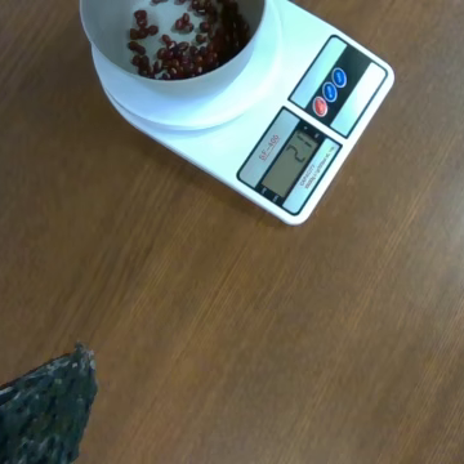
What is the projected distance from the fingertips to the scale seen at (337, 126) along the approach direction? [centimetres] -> 26.0 centimetres.
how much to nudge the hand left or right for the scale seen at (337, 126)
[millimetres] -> 32 millimetres to the right.
